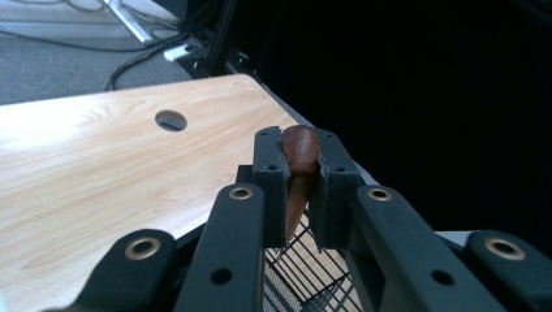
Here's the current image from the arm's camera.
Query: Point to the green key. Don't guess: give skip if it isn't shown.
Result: skip
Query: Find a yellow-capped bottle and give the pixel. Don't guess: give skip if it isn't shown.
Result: skip
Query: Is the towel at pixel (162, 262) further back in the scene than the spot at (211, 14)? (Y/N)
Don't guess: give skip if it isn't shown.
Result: skip
